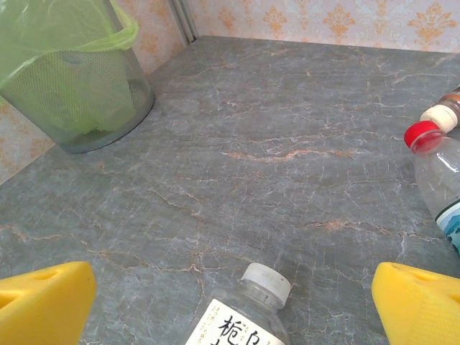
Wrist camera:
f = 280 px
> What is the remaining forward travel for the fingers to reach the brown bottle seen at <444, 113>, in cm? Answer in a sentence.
Looking down the gripper's axis, the fingertips are behind the brown bottle seen at <444, 113> by 22.7 cm.
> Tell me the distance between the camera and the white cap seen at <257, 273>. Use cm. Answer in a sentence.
By my estimate, the white cap seen at <257, 273> is 22.6 cm from the camera.
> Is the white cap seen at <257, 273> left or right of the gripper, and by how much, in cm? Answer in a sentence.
I need to move sideways to line up with the white cap seen at <257, 273>, and the move is 2.0 cm to the right.
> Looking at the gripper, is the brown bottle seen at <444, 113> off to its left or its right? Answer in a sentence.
Relative to the gripper, the brown bottle seen at <444, 113> is on the right.
